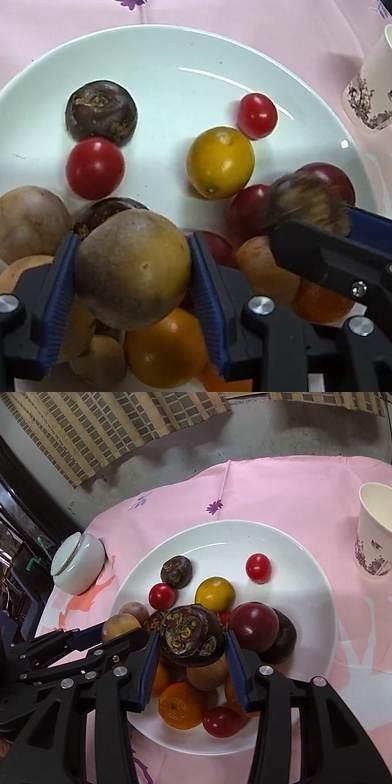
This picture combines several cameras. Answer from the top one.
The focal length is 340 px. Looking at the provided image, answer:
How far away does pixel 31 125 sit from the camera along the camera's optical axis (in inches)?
6.75

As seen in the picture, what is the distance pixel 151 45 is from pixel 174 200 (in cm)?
10.4

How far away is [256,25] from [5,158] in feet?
0.800

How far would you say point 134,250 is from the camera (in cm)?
10.1

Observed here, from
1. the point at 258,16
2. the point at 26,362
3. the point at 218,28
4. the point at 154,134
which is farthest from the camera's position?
the point at 258,16

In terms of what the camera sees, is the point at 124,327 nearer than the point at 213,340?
No

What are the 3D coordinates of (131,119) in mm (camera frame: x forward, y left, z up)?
(187, 36, 43)

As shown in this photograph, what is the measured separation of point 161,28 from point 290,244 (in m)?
0.169

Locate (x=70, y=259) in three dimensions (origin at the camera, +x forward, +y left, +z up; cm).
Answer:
(10.0, 3.8, -2.0)

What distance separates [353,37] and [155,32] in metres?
0.259

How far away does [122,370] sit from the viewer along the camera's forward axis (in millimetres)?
136

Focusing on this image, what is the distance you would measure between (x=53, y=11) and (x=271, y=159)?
19.4 centimetres

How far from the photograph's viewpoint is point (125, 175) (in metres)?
0.194

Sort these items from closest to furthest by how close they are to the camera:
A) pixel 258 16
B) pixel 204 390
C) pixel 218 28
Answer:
pixel 204 390
pixel 218 28
pixel 258 16

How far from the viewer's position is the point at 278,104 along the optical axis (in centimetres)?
24.1

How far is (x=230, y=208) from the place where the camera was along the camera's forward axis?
19.3 centimetres

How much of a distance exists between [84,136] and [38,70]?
4.8 cm

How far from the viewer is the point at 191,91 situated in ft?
0.742

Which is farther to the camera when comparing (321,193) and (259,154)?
(259,154)

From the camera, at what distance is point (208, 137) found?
0.184 meters

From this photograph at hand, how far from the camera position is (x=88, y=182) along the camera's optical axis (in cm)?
16.1

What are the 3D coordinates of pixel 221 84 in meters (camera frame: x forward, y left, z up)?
(0.233, -0.020, 0.078)
